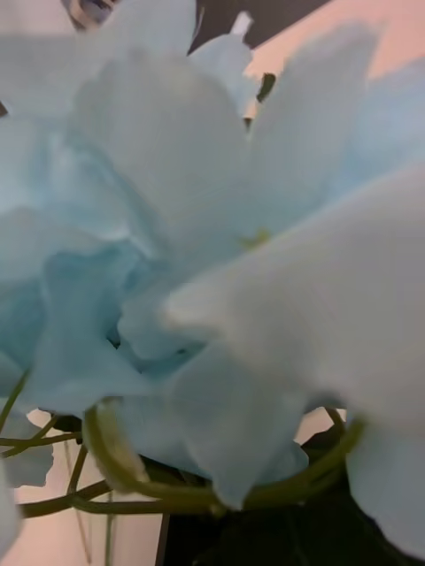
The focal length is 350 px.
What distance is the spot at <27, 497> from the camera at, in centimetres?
54.7 cm

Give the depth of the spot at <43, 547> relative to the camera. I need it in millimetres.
493 mm

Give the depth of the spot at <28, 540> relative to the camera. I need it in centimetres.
52.1 cm

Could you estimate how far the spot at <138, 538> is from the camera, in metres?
0.385 m

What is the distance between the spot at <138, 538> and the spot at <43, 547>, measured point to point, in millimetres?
213 mm

